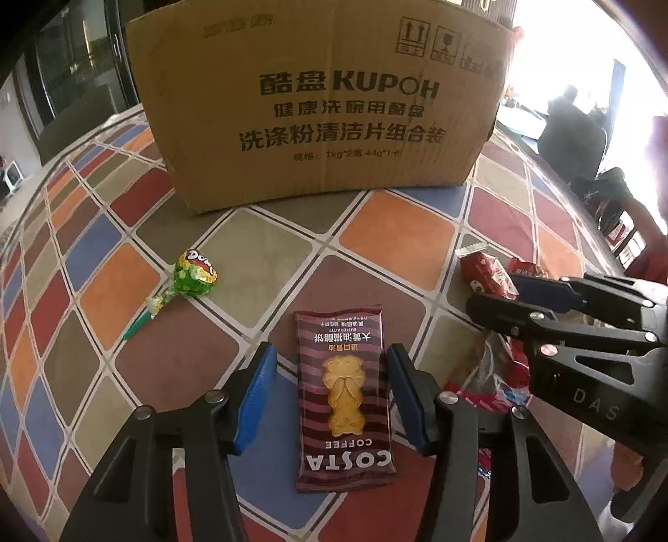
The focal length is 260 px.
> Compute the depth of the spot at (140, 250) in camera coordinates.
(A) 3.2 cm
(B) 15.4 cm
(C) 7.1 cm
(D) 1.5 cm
B
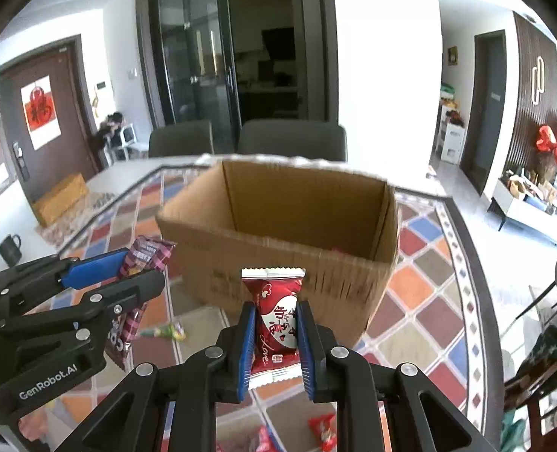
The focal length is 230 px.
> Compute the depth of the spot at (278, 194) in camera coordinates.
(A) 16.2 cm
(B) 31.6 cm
B
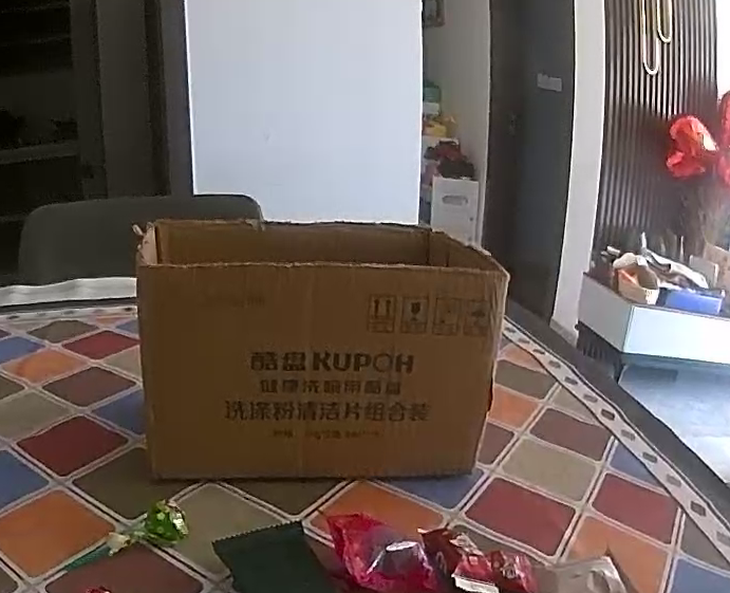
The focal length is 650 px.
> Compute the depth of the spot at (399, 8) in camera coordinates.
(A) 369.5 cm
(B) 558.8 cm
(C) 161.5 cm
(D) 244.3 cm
C
